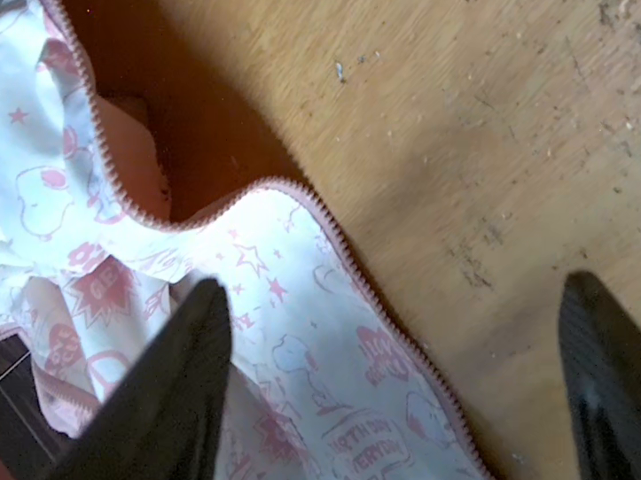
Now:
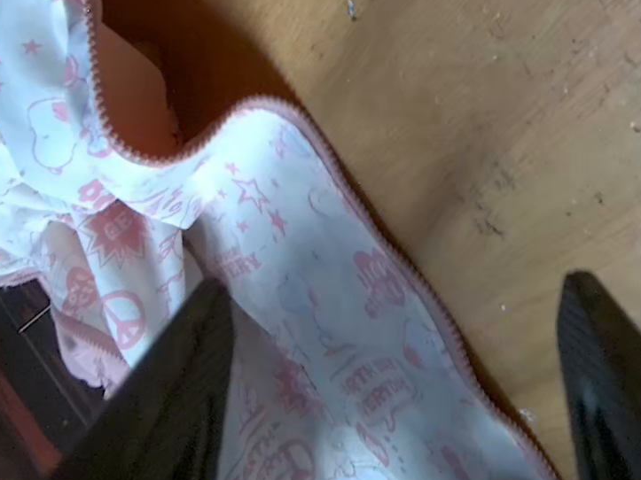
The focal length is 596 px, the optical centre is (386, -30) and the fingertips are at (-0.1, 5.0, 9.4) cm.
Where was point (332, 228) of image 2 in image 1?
[336, 304]
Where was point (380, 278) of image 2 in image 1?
[384, 354]
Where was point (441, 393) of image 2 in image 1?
[439, 462]
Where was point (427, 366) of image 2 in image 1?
[429, 437]
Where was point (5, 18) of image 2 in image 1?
out of view
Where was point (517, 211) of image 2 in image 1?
[505, 264]
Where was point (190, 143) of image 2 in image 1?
[196, 214]
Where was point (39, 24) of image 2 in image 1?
[25, 93]
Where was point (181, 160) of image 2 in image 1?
[184, 229]
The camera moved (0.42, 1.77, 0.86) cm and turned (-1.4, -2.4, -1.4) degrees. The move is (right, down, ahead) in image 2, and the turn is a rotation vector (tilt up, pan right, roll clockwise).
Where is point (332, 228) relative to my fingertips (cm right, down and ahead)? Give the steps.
Same point in image 1: (336, 304)
Lens distortion: small, but non-square pixels can throw off triangulation
Depth by eye ≈ 28.4 cm
Right of the camera ≈ -2.6 cm
Down from the camera ≈ 11.6 cm
From the fingertips = (right, down, depth) − fingertips = (-2.6, 11.6, 28.4) − (-0.1, 5.0, 9.4) = (-2.5, 6.6, 19.0) cm
Between the fingers? no
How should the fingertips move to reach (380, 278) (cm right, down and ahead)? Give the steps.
Same point in image 1: (384, 354)
Lens distortion: small, but non-square pixels can throw off triangulation
Depth by eye ≈ 27.9 cm
Right of the camera ≈ -0.3 cm
Down from the camera ≈ 13.6 cm
From the fingertips = (right, down, depth) − fingertips = (-0.3, 13.6, 27.9) − (-0.1, 5.0, 9.4) = (-0.2, 8.6, 18.5) cm
Between the fingers? no
